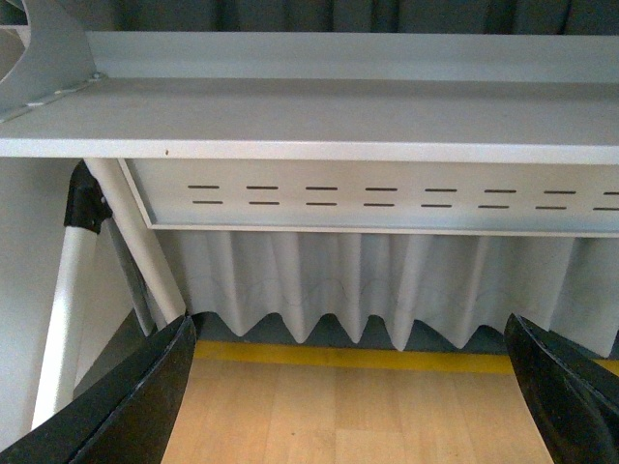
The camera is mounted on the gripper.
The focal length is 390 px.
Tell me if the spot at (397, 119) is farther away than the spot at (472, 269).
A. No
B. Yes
A.
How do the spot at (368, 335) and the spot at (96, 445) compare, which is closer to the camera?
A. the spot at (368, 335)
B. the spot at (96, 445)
B.
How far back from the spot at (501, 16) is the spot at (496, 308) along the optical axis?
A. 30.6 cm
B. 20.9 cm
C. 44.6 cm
B.
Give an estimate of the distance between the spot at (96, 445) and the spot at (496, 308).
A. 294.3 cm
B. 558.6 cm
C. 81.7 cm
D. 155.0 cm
C.
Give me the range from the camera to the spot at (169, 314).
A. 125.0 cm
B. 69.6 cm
B.
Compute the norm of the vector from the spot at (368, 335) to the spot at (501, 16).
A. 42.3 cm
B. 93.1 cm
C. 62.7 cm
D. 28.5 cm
C.
